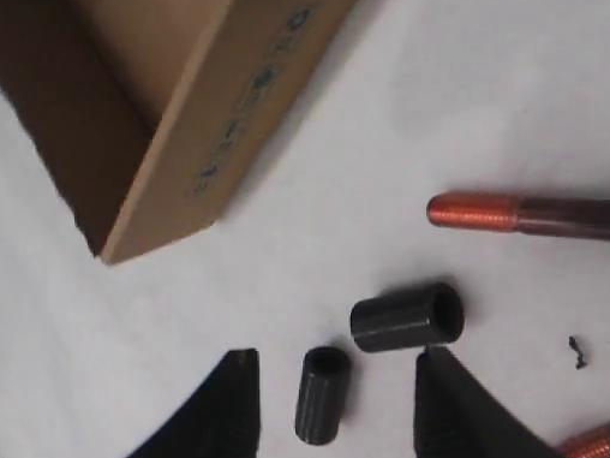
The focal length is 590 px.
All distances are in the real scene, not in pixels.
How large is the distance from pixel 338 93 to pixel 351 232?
48 mm

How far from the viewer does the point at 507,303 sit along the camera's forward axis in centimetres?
17.0

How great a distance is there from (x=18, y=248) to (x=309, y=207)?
26.7cm

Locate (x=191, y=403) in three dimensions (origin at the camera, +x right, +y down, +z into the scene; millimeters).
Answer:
(-18, 28, 96)

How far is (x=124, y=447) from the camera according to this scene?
1.254 feet

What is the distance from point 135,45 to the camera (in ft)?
0.828

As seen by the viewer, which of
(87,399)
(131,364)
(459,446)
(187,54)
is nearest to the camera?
(459,446)

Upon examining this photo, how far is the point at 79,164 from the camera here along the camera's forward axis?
24.3 cm

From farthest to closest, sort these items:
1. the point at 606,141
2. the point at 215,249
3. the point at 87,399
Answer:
1. the point at 87,399
2. the point at 215,249
3. the point at 606,141

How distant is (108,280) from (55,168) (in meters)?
0.109

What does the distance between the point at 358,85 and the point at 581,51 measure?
0.068 metres

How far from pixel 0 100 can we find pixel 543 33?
12.59 inches

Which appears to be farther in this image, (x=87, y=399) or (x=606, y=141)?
(x=87, y=399)

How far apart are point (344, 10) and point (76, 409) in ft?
1.143

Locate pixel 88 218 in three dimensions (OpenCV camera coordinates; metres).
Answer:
(-0.082, -0.004, 0.230)

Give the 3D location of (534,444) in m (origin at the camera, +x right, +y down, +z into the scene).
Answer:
(0.032, 0.029, 0.081)

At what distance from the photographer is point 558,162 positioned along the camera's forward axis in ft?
0.486

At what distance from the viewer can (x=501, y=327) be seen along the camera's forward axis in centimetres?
17.4

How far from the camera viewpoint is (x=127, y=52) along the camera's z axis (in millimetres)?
257

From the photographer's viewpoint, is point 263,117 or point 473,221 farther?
point 263,117

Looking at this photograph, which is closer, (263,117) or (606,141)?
(606,141)

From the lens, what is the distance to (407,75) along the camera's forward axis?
0.559ft

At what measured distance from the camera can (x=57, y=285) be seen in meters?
0.377
